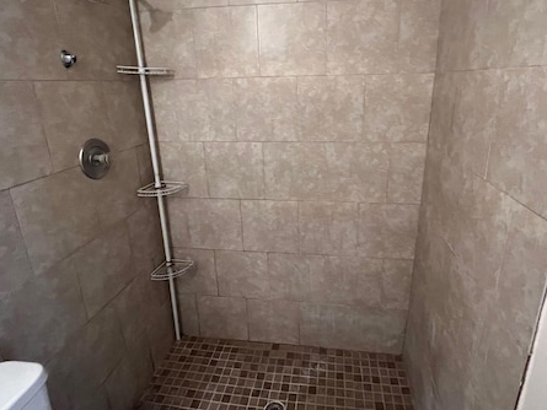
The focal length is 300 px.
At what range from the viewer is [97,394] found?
142 cm

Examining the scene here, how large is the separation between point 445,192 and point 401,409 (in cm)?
113

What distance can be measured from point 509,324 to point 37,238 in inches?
55.0

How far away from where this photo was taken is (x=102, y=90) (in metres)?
1.28

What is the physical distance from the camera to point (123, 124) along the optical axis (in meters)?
1.41

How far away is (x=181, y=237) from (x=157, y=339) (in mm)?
582

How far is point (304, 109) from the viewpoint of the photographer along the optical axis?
1.41 metres

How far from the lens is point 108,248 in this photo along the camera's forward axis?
4.55ft

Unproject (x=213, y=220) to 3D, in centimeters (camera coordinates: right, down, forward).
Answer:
(-33, 7, 173)

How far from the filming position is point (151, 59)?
4.83 ft

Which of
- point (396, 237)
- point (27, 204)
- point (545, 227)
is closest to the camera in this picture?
point (545, 227)

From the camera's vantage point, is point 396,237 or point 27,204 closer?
point 27,204

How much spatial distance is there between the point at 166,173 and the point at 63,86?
66 cm

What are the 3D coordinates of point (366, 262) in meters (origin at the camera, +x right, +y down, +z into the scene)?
(0.51, 0.29, 1.63)

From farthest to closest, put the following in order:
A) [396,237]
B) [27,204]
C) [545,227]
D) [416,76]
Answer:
[396,237] > [416,76] > [27,204] > [545,227]

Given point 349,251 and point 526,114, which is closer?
point 526,114

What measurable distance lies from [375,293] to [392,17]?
1383 millimetres

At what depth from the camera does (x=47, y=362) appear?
1.16 metres

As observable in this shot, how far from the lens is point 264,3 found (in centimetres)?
127

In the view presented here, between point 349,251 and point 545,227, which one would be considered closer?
point 545,227

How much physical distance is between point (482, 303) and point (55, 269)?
1383mm

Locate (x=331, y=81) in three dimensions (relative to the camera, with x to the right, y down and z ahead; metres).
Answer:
(0.27, -0.58, 1.34)

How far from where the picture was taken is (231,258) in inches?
70.7
